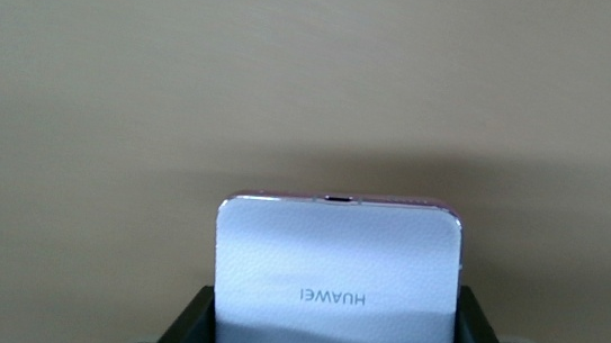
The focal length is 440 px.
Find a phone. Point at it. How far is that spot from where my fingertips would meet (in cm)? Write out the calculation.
Where the fingertips would meet: pixel (336, 301), depth: about 16.4 cm
Phone: pixel (335, 286), depth: about 13.3 cm
Ahead = object depth - fingertip depth = 13.3 - 16.4 = -3.1 cm
Right of the fingertips: about 0.2 cm
Down from the fingertips: about -1.6 cm
Straight-line distance = sqrt(ahead^2 + right^2 + down^2) = sqrt((-3.1)^2 + 0.2^2 + (-1.6)^2) = 3.5 cm
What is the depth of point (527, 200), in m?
0.207
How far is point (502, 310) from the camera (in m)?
0.212
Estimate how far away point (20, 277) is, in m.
0.214
